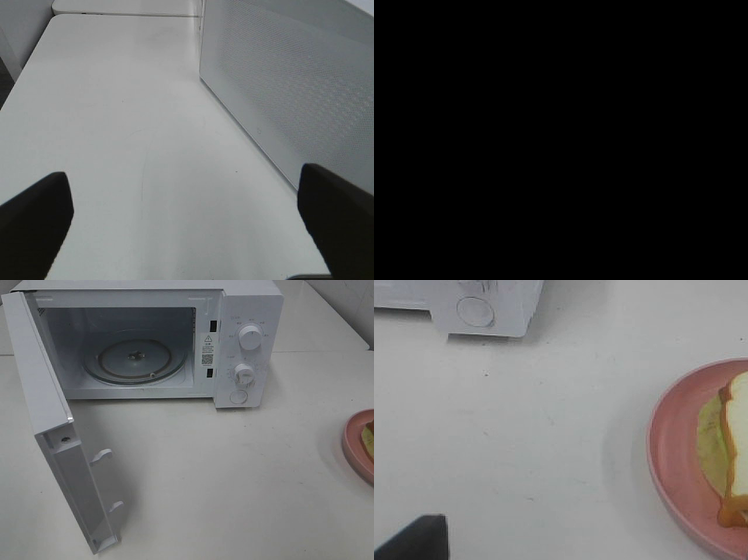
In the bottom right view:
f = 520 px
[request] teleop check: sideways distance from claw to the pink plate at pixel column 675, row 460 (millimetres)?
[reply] My estimate is 71 millimetres to the right.
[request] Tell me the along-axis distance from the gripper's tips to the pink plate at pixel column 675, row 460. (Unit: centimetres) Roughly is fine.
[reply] Estimated 29 centimetres.
